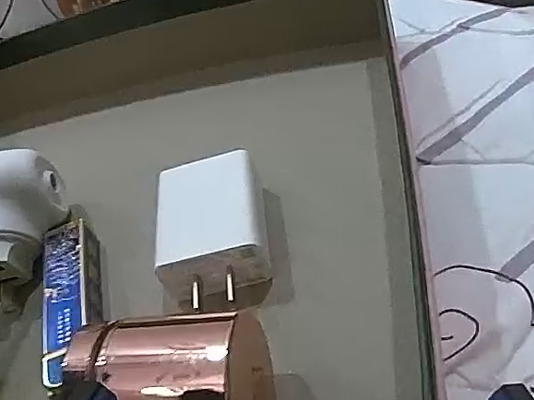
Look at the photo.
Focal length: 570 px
Grasp planning: width of the white plug at 208,205? Tell me briefly.
Somewhere near 4.0 centimetres.
How far off is the rose-gold cylinder at 172,371 from the white plug at 208,205? Tell me briefly.
8.2 centimetres or so.
When you look at this photo, can you tell me which of the two, the rose-gold cylinder or the white plug at 208,205, is positioned farther away from the camera that took it? Tell me briefly.
The white plug, by depth.
